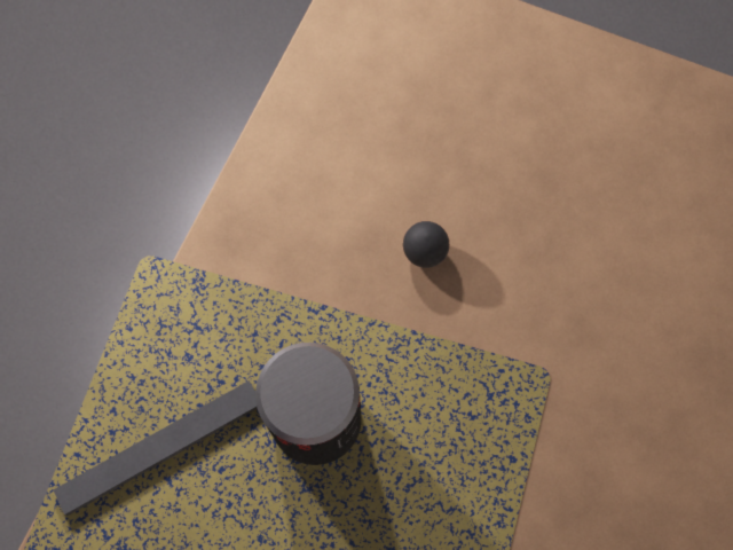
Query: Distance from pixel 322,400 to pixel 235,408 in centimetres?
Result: 12.7
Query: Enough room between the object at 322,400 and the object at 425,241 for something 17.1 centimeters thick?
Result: No
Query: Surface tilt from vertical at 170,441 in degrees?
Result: 90
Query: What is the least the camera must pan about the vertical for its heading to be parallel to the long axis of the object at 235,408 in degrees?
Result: 61
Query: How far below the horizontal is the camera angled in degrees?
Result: 71
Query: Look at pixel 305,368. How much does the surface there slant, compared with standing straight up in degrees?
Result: 90
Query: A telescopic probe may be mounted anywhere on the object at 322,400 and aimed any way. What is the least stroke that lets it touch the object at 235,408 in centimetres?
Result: 0.8
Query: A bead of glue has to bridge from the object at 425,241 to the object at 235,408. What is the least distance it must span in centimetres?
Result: 16.6
